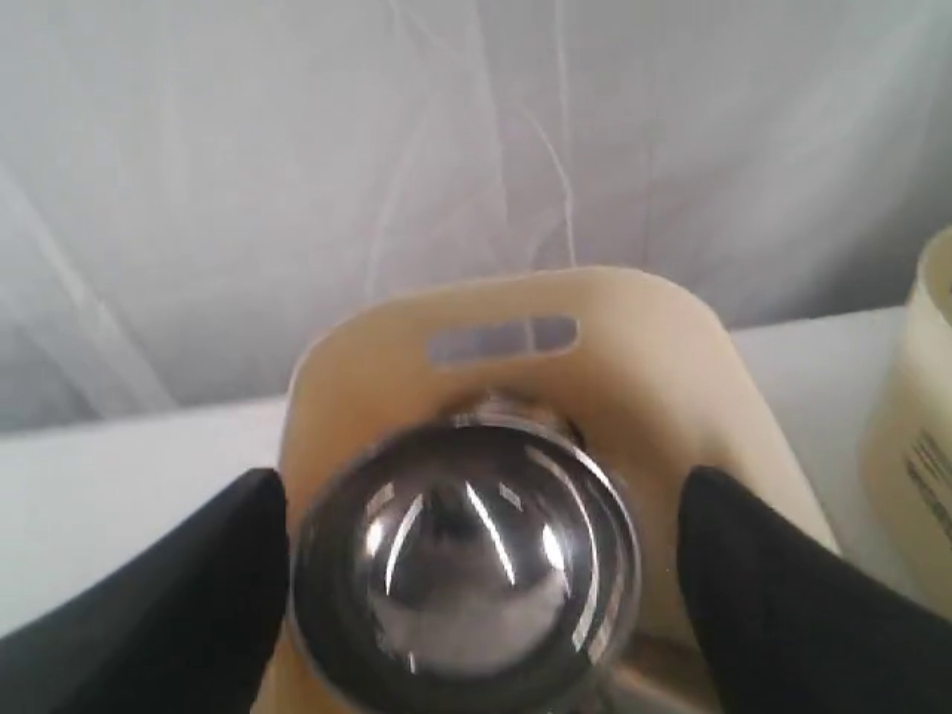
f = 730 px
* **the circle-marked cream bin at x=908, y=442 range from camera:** 0.336 metres
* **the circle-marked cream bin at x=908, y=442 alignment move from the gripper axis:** Right by 0.195 metres / down by 0.096 metres
